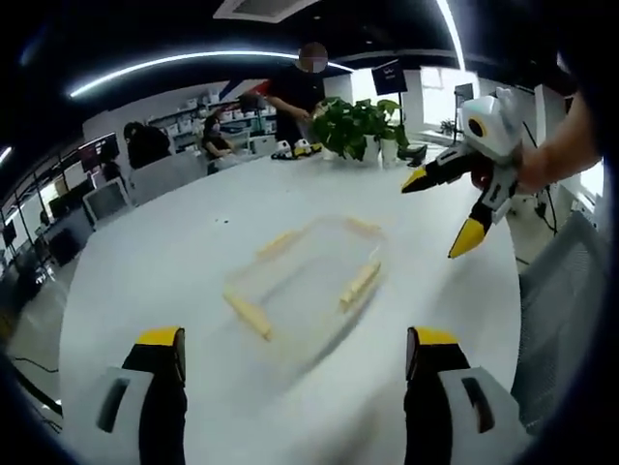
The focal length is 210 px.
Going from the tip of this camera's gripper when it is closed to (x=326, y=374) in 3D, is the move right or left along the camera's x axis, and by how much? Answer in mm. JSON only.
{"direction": "right", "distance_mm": 22}

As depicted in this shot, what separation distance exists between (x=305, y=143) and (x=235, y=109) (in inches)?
140.04

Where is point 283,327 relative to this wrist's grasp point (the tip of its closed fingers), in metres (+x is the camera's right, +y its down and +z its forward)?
(-0.022, 0.053, 0.085)

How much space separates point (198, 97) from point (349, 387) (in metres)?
5.236

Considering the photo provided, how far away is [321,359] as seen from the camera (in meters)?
0.172

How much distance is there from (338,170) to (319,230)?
1.352 ft

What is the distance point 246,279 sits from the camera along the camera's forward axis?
0.281m

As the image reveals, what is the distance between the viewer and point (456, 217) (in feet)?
1.217

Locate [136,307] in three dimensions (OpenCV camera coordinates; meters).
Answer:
(-0.274, 0.118, 0.230)

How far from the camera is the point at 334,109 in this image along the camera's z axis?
650 mm

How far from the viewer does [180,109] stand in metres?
3.326

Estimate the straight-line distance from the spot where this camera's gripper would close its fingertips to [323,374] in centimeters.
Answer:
8.8

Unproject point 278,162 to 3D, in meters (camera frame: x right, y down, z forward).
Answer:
(-0.136, -0.350, 0.951)

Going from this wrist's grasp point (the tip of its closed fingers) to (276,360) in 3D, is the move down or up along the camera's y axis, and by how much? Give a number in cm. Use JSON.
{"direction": "down", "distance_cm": 7.5}

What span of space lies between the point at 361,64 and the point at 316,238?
6106 mm

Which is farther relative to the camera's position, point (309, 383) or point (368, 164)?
point (368, 164)

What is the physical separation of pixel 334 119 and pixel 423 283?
0.644 m

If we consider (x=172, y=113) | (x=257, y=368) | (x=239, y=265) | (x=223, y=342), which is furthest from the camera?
(x=172, y=113)

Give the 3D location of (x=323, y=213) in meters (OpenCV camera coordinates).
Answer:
(0.037, -0.044, 0.432)

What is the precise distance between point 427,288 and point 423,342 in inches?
7.18

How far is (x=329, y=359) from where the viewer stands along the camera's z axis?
0.171m

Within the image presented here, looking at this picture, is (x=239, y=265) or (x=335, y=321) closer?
(x=335, y=321)

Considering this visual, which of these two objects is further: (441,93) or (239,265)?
(441,93)

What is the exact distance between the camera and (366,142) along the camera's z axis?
689mm

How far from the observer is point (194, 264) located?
0.319m

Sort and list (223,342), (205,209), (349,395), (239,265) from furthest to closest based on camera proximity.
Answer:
(205,209) → (239,265) → (223,342) → (349,395)

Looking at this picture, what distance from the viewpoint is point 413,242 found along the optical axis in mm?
315
